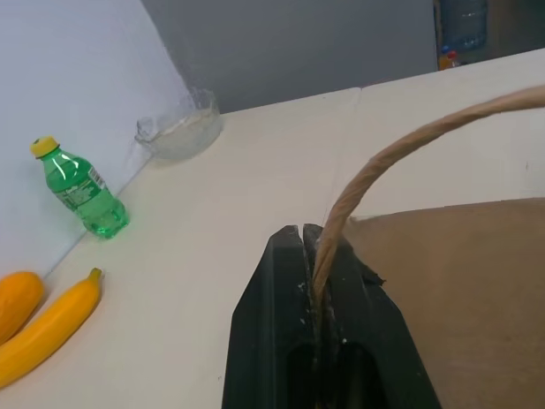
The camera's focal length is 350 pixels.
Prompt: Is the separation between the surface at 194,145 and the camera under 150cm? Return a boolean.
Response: true

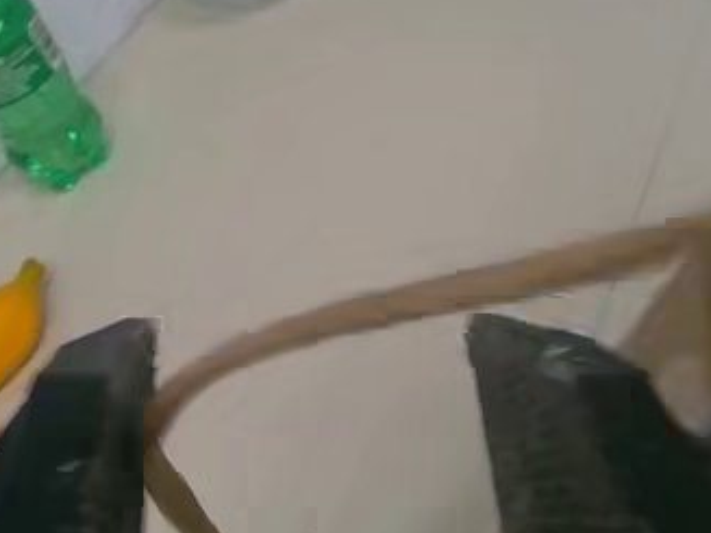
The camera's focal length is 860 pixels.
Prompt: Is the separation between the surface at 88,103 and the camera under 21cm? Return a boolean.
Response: false

